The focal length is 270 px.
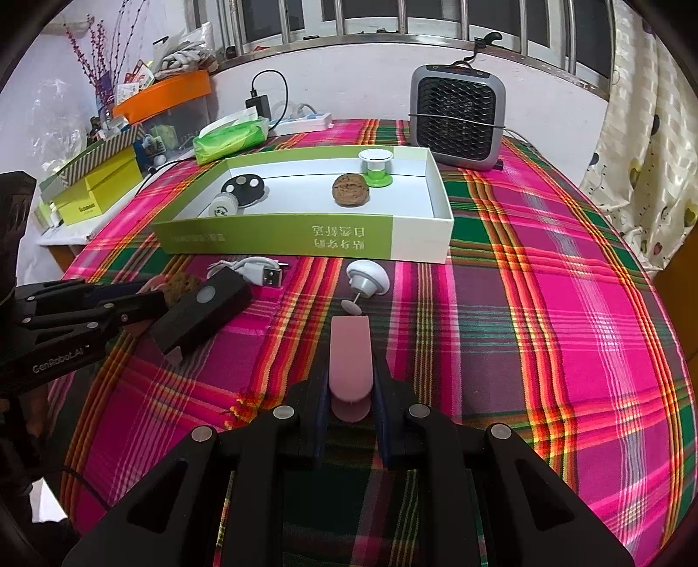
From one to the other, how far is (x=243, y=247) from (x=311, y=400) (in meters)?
0.141

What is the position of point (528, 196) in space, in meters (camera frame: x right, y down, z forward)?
(0.208, -0.111, 0.243)

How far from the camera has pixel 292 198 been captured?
249 millimetres

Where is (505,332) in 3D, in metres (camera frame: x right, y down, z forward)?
(0.091, 0.023, 0.134)

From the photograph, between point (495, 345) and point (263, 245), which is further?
point (263, 245)

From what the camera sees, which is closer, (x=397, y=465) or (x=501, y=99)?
(x=397, y=465)

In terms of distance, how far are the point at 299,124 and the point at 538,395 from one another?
0.543 m

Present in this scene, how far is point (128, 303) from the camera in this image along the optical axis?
126mm

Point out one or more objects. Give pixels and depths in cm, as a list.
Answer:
- walnut [350, 191]: 21.2 cm
- black disc [244, 188]: 24.2 cm
- pin [367, 277]: 14.5 cm
- grey fan heater [458, 118]: 23.9 cm
- white cap [223, 206]: 21.3 cm

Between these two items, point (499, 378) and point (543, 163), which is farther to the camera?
point (543, 163)

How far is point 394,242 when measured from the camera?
0.542ft

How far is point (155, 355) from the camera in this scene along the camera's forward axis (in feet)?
0.454

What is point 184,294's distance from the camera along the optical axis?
14.8 cm

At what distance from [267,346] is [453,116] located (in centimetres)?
30.5

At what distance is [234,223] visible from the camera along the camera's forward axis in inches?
6.73

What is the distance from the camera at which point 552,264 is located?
0.167 meters

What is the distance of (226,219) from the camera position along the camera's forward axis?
16.9 centimetres
